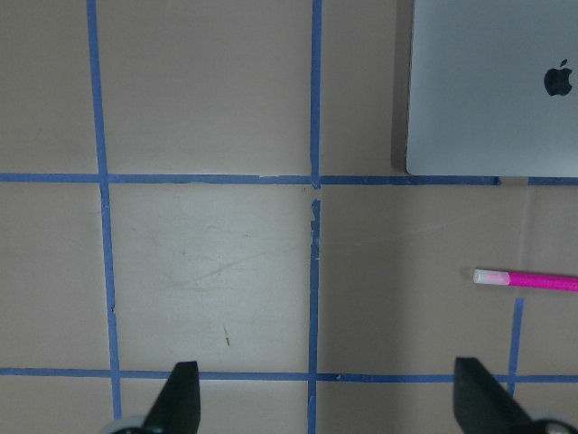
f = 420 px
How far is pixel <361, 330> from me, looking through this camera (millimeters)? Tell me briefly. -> The camera is separated from pixel <361, 330> by 494 mm.
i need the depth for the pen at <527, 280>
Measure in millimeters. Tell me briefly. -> The z-distance from the camera to the pen at <527, 280> is 471 mm.
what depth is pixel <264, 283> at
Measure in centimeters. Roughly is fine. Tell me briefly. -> In camera coordinates, pixel <264, 283> has a depth of 49 cm.
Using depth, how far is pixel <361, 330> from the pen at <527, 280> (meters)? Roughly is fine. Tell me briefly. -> The real-world distance between pixel <361, 330> and the pen at <527, 280> is approximately 0.20 m.
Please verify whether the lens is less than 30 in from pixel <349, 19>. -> Yes
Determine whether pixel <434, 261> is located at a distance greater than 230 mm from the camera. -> Yes
